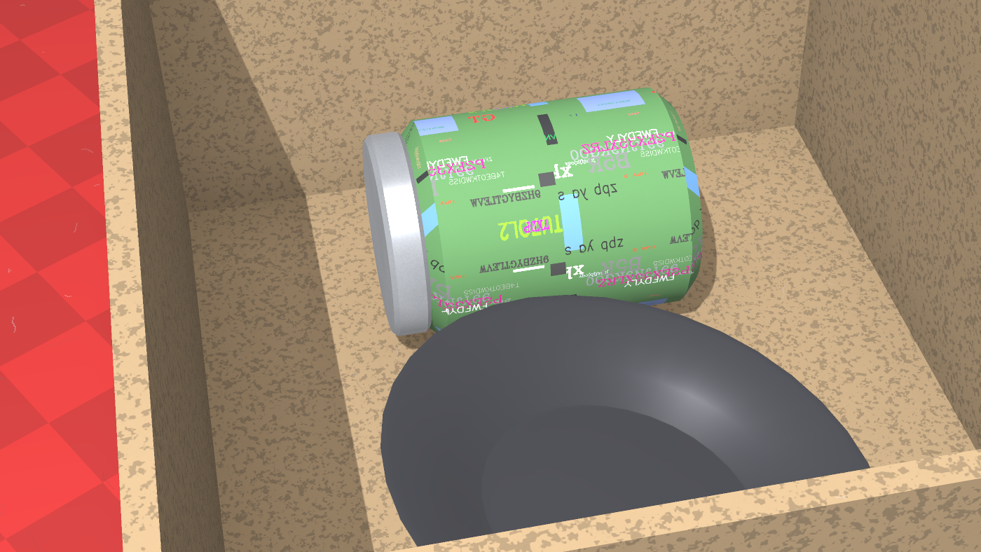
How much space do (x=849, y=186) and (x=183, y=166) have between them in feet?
0.95

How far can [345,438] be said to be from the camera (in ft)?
2.16

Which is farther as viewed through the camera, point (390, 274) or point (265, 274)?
point (265, 274)

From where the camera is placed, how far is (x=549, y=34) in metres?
0.74

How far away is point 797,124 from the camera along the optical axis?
2.610 ft

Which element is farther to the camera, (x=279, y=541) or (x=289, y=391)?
(x=289, y=391)

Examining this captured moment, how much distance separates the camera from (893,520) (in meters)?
0.36

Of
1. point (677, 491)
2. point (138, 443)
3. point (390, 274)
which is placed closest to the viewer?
point (138, 443)

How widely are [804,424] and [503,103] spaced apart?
0.22 meters

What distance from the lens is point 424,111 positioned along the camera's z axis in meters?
0.75

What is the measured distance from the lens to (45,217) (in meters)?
0.77

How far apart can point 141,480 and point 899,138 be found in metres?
0.41

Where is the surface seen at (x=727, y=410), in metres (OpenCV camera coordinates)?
(0.089, 0.050, 0.634)

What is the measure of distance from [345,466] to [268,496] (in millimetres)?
31

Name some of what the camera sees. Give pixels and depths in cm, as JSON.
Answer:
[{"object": "jar", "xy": [533, 207], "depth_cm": 64.4}]

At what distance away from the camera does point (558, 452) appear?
607 mm

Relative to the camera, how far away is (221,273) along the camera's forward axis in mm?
732

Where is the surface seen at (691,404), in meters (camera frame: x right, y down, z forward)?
(0.075, 0.048, 0.636)
